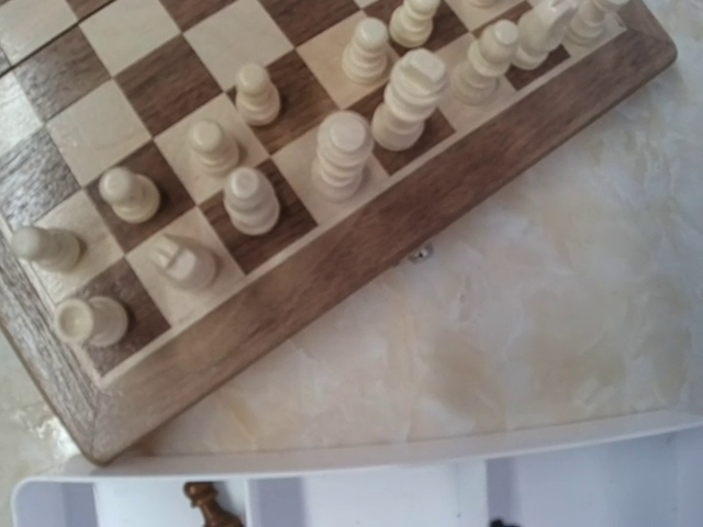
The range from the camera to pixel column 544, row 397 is 21.9 cm.
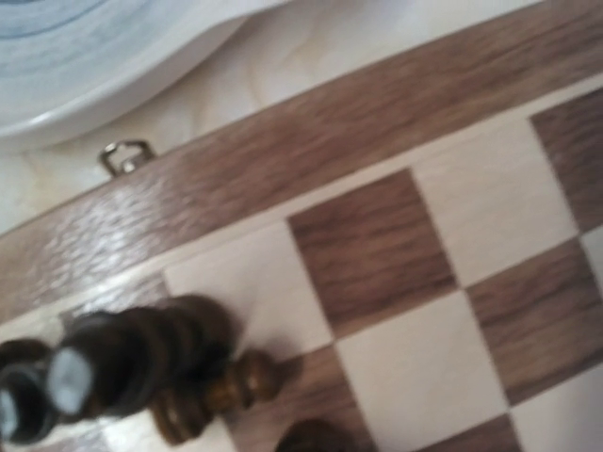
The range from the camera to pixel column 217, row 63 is 13.8 cm.
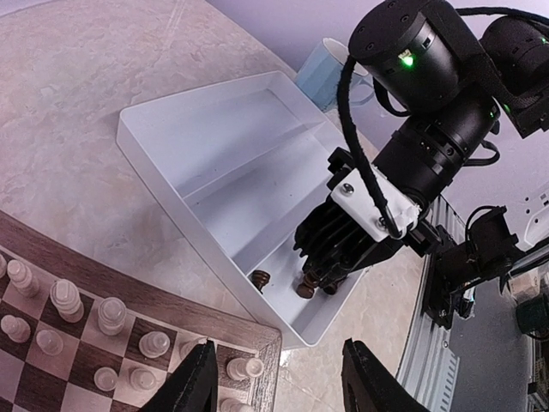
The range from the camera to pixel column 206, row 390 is 8.1 cm.
